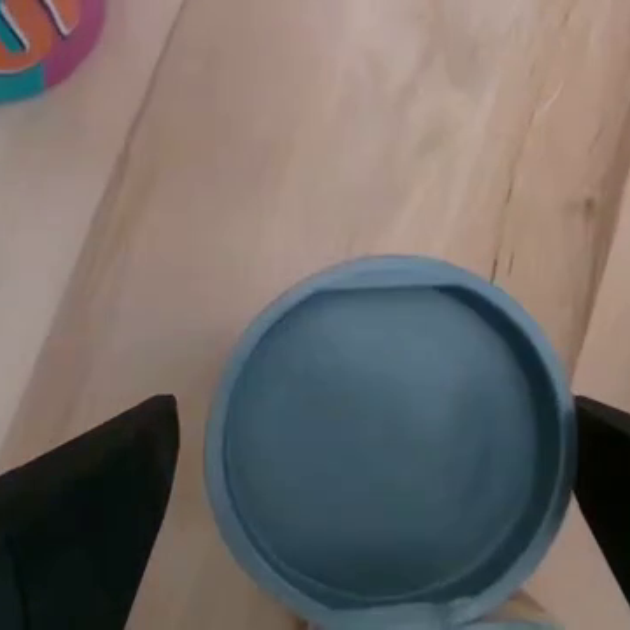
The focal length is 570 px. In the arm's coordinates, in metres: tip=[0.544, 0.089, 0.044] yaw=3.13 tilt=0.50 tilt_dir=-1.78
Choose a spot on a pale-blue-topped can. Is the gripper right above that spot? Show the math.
Pale-blue-topped can: at (389, 440)
Where the gripper would land: (378, 415)
Offset right in the image ~ 0.000 m
Offset up in the image ~ -0.004 m
Image right, in the arm's axes = (cos(yaw), sin(yaw)) = (cos(3.13), sin(3.13)) = (-1.000, 0.012)
Image up, in the arm's axes = (-sin(yaw), cos(yaw)) = (-0.012, -1.000)
Move = offset right * image right + offset up * image up = 0.000 * (-1.000, 0.012) + (-0.004) * (-0.012, -1.000) = (0.000, 0.004) m
Target = tip + move = (0.544, 0.089) + (0.000, 0.004) = (0.544, 0.093) m
Distance to move = sqrt(0.000**2 + 0.004**2) = 0.004 m
Lined up (within 0.02 m)? 0.004 < 0.02, so yes
